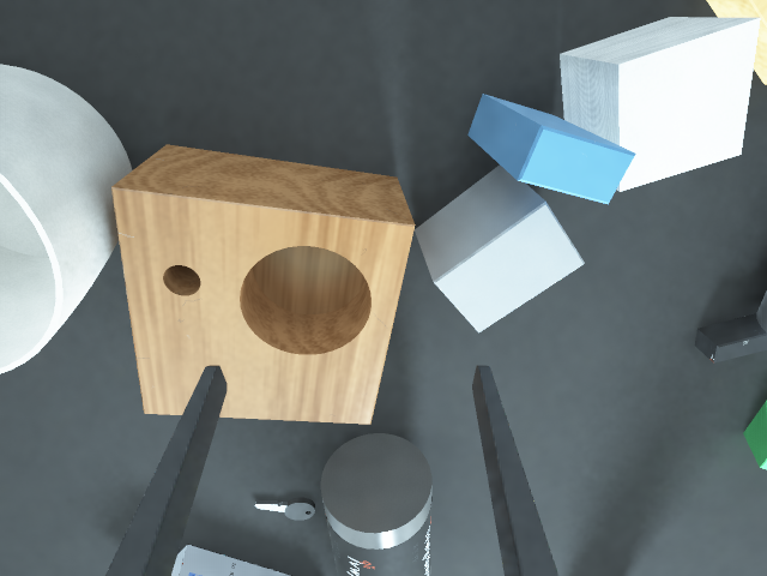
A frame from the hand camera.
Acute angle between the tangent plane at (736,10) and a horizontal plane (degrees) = 90
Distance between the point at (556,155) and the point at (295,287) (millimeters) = 111
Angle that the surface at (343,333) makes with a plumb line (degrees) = 0
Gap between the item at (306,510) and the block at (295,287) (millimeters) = 130
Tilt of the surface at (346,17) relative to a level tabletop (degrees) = 0
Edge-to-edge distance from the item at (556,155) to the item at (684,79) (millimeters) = 4
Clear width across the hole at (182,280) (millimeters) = 12
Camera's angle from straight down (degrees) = 32
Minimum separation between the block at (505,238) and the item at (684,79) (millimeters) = 23
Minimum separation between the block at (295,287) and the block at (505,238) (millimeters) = 12
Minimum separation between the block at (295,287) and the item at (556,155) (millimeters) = 34
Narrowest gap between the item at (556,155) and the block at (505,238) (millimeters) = 7
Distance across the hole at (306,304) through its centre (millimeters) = 47
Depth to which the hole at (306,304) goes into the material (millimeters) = 27
